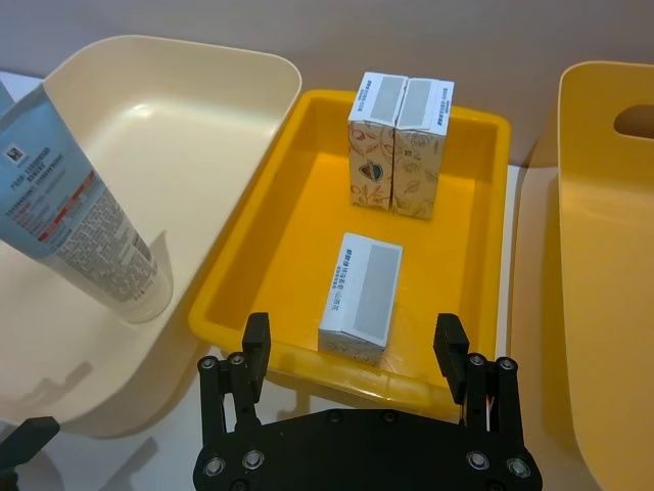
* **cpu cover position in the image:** not in frame
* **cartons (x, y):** (360, 285)
